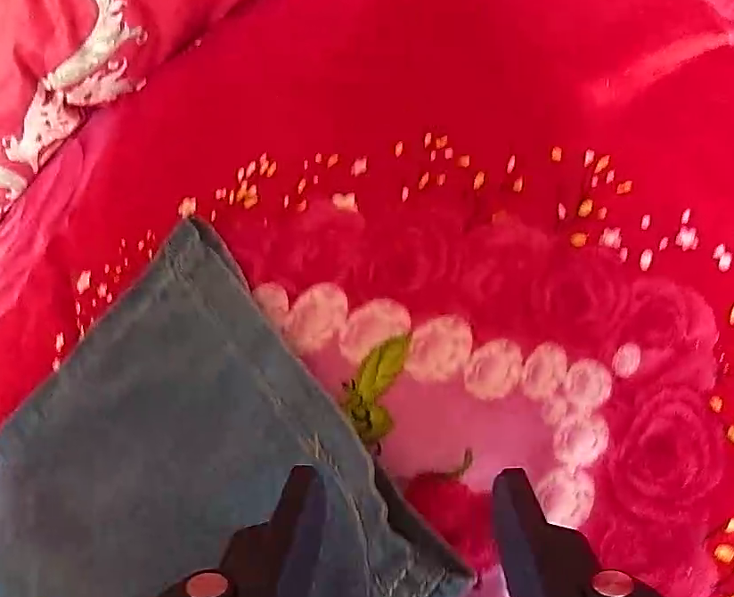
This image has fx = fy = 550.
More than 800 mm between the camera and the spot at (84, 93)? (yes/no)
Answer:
no
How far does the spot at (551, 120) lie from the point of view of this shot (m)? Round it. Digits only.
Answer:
0.20
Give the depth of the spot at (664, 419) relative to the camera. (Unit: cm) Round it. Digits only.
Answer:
14
